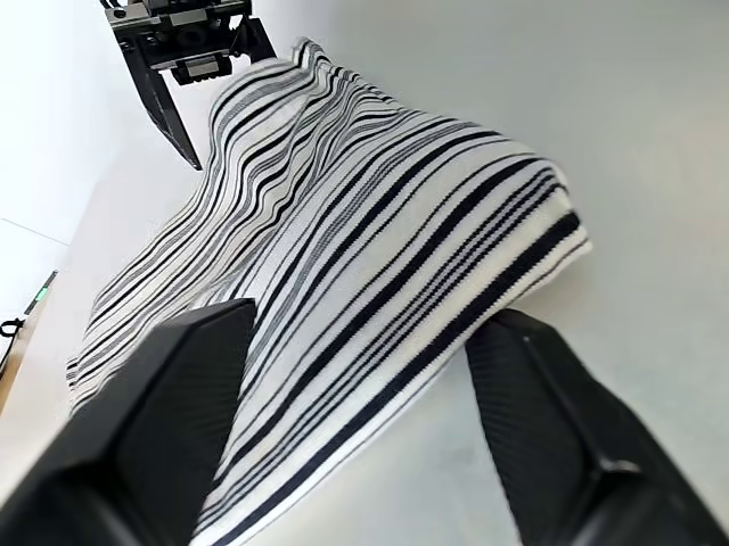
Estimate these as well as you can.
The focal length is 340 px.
depth of the spot at pixel (158, 356) The depth is 6.2 centimeters.
Next, the distance between the spot at pixel (158, 356) and the spot at pixel (277, 479). They're about 7.7 centimeters apart.
So how far away from us is the spot at pixel (277, 479) in this picture? Its depth is about 11.7 centimeters.
Compute the depth of the spot at pixel (408, 358) in camera coordinates. About 9.4 centimeters from the camera.
Need depth of the spot at pixel (391, 240) from the camera. Looks like 11.3 centimeters.
Which has more distance from the camera: the spot at pixel (492, 172) or the spot at pixel (547, 337)? The spot at pixel (492, 172) is further away.
The spot at pixel (382, 272) is how far from the camera? 11.0 centimeters.
